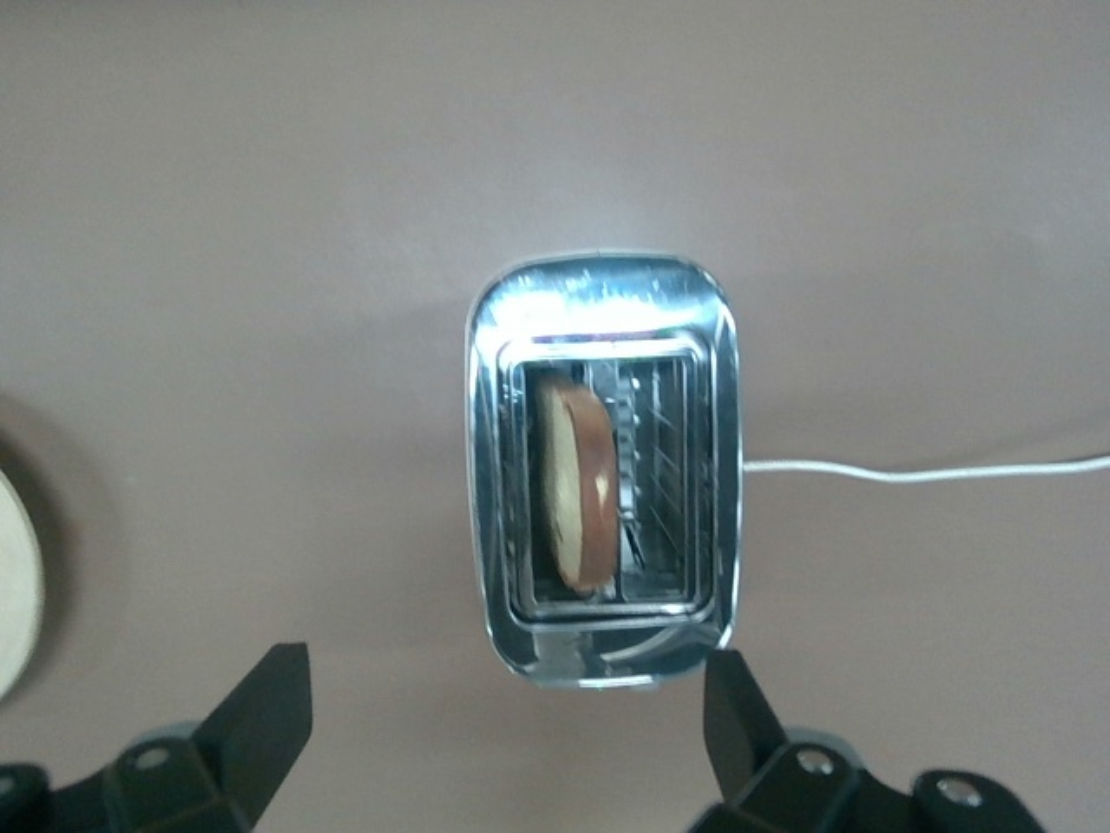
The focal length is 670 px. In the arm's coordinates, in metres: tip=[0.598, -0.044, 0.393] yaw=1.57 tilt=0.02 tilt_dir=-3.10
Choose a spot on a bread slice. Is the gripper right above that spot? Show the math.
Bread slice: at (580, 485)
Going straight down, the gripper lands at: (537, 484)
Error right in the picture ~ 0.022 m
Error up in the picture ~ 0.011 m
Picture right, in the arm's axes = (cos(yaw), sin(yaw)) = (cos(1.57), sin(1.57)) = (0.001, 1.000)
Picture up, in the arm's axes = (-sin(yaw), cos(yaw)) = (-1.000, 0.001)
Move = error right * picture right + error up * picture up = 0.022 * (0.001, 1.000) + 0.011 * (-1.000, 0.001) = (-0.011, 0.022) m
Goal = tip + move = (0.598, -0.044) + (-0.011, 0.022) = (0.587, -0.022) m
Distance to move = sqrt((-0.011)**2 + 0.022**2) = 0.025 m
Lined up (within 0.02 m)? 0.025 >= 0.02, so no
